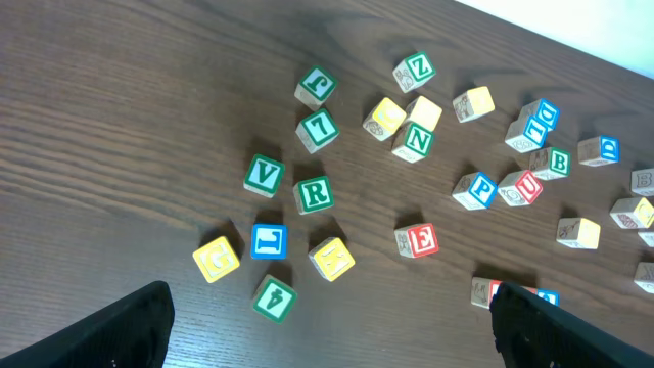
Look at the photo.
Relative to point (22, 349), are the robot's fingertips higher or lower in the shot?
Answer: Higher
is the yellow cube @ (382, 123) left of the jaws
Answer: No
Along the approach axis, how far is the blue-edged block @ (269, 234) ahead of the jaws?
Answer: Roughly 18 centimetres
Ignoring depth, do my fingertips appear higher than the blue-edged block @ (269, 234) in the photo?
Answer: No
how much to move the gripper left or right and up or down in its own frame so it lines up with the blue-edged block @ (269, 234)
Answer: 5 centimetres left; 10 centimetres down
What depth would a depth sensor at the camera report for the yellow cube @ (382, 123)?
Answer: Roughly 34 centimetres
